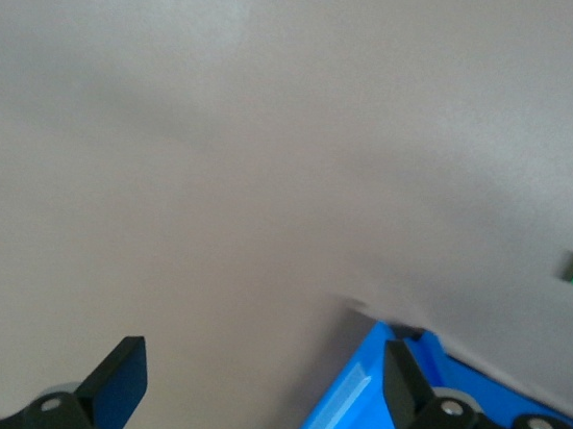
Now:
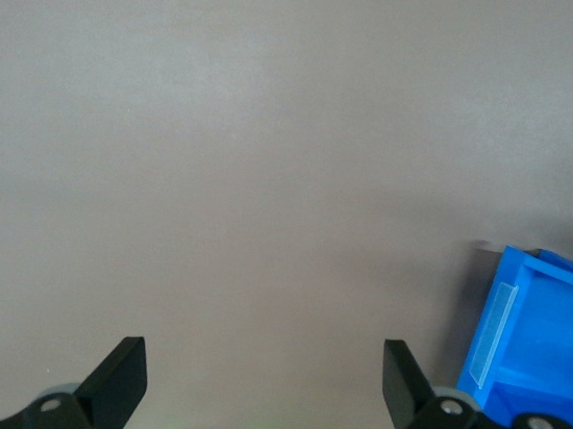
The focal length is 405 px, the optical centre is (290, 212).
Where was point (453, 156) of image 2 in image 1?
[345, 192]
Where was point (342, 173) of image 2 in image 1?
[200, 174]
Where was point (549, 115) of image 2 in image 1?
[479, 173]
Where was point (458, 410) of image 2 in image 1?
on the gripper
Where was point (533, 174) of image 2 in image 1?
[439, 241]
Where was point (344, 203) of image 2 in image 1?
[196, 212]
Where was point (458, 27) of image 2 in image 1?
[394, 21]
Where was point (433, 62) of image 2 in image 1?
[349, 61]
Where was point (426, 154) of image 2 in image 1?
[312, 180]
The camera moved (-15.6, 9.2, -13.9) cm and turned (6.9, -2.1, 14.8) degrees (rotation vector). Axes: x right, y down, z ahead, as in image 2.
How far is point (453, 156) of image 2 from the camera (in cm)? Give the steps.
In image 1: (345, 192)
Lens distortion: small
Without the rotation = (345, 192) rotated by (-6.9, 2.1, -14.8) degrees = (359, 225)
Disparity in x = 359 - 453 = -94 px
Pixels from centre = 359 - 290 = 69 px
Depth = (focal length * move right - pixels from centre * move ahead) / disparity = (405 * (-15.6) - 69 * (-13.9)) / (-94) = (-6318 - (-959.1)) / (-94) = -5358.9 / (-94) = 57.0 cm
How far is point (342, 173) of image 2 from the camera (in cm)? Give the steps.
In image 1: (200, 174)
Lens distortion: small
Without the rotation = (200, 174) rotated by (-6.9, 2.1, -14.8) degrees = (215, 245)
Disparity in x = 215 - 342 = -127 px
Pixels from centre = 215 - 290 = -75 px
Depth = (focal length * move right - pixels from centre * move ahead) / disparity = (405 * (-15.6) - (-75) * (-13.9)) / (-127) = (-6318 - 1042.5) / (-127) = -7360.5 / (-127) = 58.0 cm
